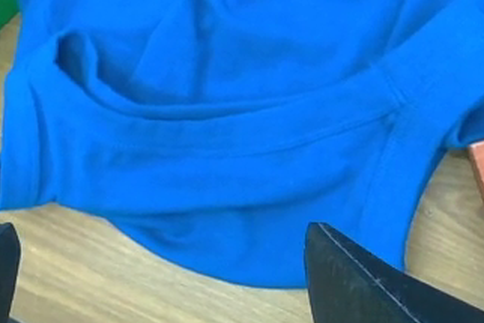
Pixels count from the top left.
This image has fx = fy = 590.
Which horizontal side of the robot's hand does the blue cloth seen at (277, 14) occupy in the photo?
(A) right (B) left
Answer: A
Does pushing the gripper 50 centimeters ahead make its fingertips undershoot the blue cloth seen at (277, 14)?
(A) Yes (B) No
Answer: B
